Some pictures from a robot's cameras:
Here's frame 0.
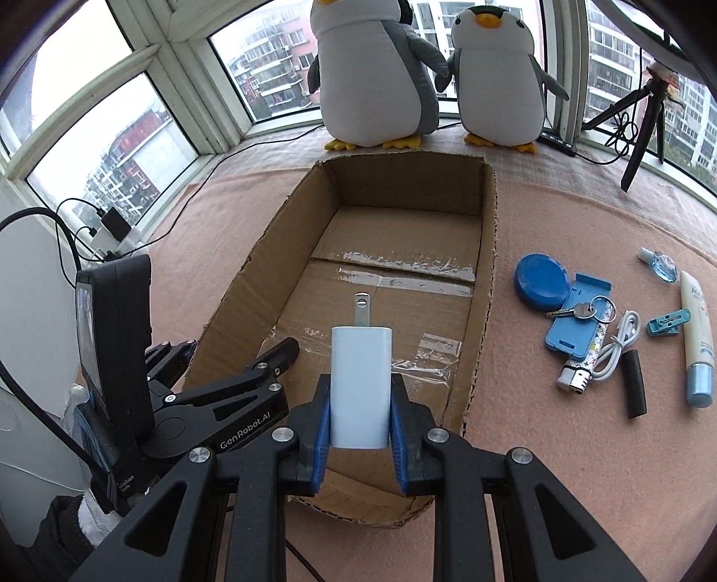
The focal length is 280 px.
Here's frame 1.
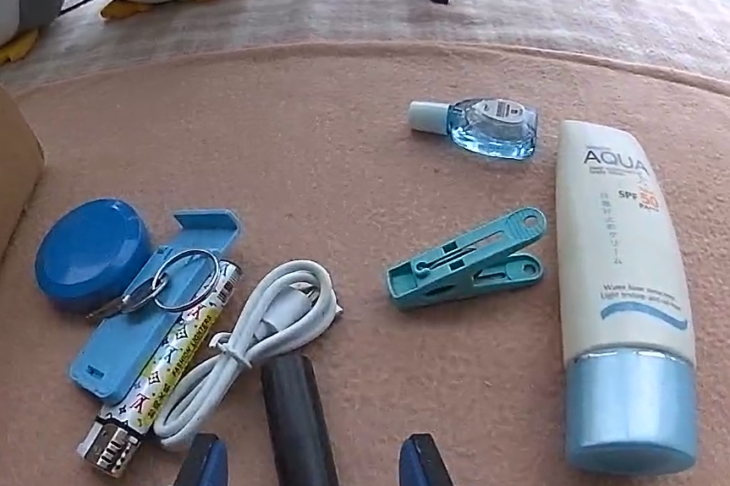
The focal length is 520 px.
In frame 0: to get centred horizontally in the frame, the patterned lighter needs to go left.
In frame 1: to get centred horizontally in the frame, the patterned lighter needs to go right.
